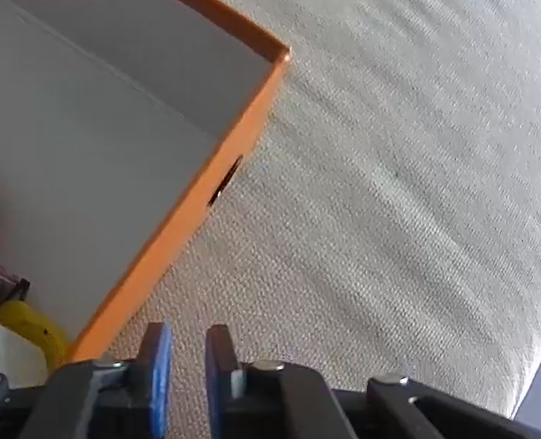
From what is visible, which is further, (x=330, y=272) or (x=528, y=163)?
(x=528, y=163)

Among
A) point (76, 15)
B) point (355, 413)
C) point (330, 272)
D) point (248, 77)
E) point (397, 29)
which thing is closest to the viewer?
point (355, 413)

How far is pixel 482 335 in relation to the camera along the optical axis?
32.2cm

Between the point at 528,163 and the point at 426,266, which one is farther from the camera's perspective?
the point at 528,163

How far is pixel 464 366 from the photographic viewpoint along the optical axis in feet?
1.027

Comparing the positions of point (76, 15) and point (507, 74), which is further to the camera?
point (507, 74)

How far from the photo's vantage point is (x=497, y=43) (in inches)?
15.57

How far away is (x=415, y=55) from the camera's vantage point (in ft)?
1.192

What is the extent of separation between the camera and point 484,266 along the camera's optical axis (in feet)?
1.097

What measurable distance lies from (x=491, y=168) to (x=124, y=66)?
9.56 inches

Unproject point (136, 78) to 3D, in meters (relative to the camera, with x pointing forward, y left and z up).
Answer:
(0.287, 0.071, 0.076)

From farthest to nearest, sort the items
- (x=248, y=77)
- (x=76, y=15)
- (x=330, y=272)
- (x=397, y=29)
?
(x=397, y=29)
(x=330, y=272)
(x=76, y=15)
(x=248, y=77)

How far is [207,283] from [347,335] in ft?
0.265

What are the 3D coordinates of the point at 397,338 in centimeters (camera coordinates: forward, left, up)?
(30.3, -7.2, -6.6)

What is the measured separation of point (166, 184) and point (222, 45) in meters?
0.099

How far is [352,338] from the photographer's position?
0.969 feet

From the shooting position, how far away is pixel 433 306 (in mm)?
315

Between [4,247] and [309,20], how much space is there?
0.763 ft

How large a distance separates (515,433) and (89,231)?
23.8cm

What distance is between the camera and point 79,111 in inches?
11.21

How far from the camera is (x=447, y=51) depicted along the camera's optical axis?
37.4 centimetres

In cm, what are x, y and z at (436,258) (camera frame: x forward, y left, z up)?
(32.4, -10.0, -2.3)
